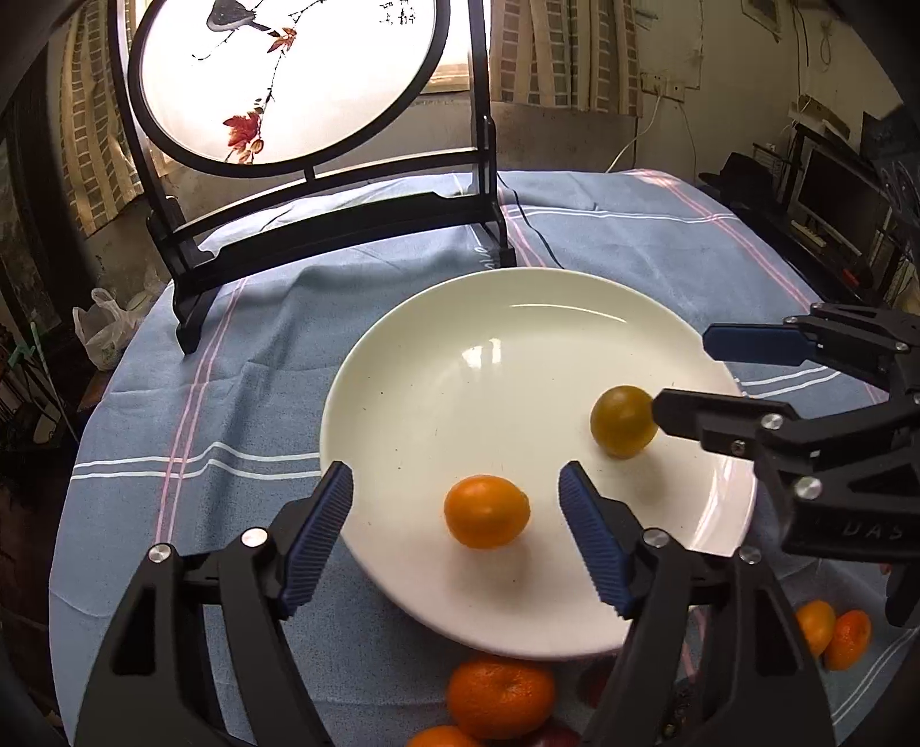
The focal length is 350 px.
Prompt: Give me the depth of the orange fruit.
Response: 14.2 centimeters

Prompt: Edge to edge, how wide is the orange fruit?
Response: 3.9 centimeters

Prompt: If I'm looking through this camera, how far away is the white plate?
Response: 23.2 centimeters

